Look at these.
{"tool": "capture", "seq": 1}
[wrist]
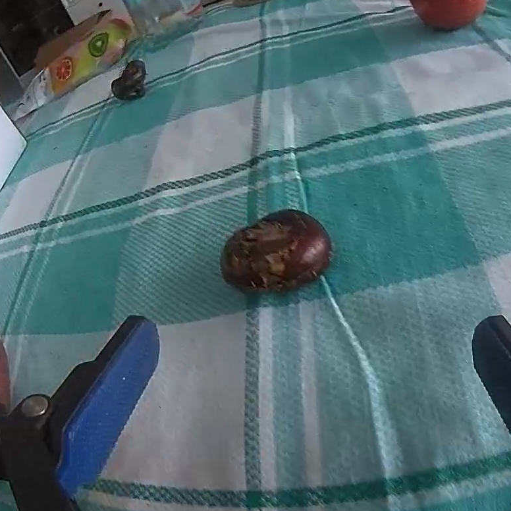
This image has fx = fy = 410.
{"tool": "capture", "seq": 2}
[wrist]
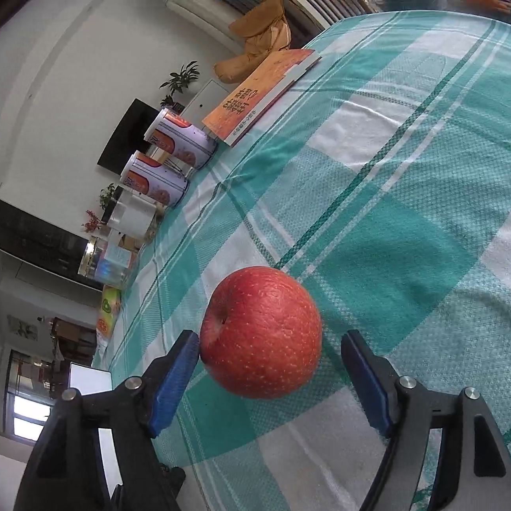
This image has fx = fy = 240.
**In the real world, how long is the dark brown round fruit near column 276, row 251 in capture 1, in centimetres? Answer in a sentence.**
I'd guess 4.6 cm.

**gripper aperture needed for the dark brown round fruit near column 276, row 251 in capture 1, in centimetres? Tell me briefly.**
About 3.2 cm, judging by the image.

